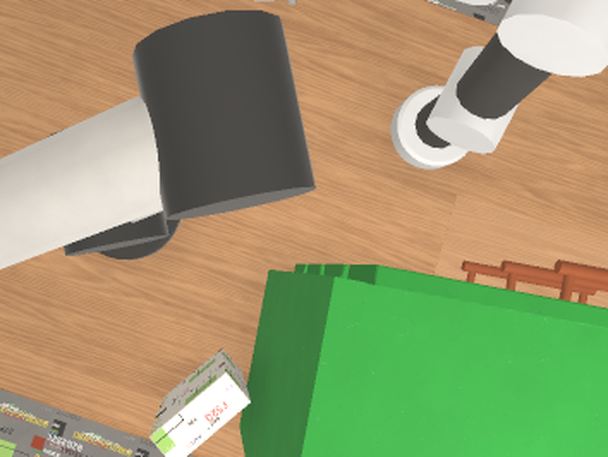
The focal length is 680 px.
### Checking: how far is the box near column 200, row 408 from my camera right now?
I'd say 58.5 cm.

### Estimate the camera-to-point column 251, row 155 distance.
Close to 36.5 cm.

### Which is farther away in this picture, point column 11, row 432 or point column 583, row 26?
My answer is point column 11, row 432.

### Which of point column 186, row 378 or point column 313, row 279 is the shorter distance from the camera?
Point column 313, row 279 sits closer.

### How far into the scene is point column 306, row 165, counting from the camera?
Looks like 39.2 cm.

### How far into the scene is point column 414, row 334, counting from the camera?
Its depth is about 37.5 cm.

